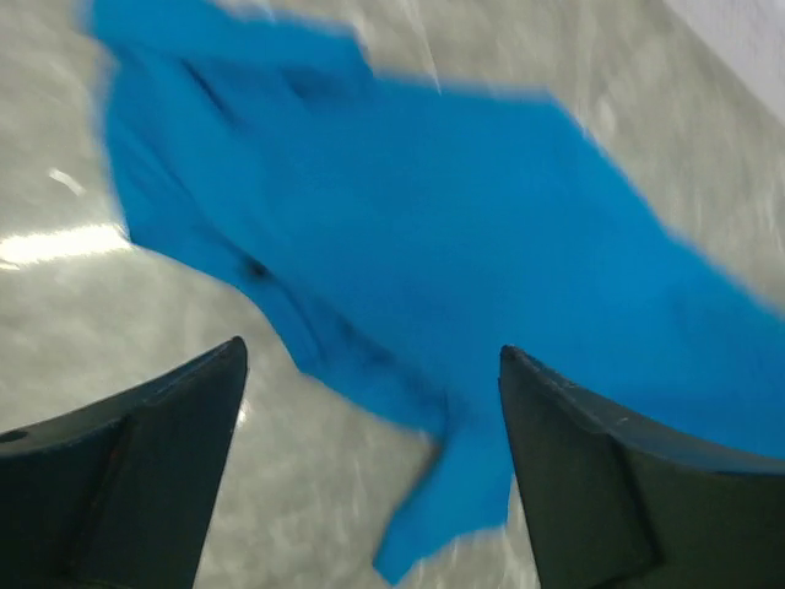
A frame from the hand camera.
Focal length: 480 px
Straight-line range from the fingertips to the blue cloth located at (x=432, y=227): 22.8cm.
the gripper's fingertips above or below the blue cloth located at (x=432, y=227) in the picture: Below.
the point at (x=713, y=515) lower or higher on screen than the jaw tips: Lower.
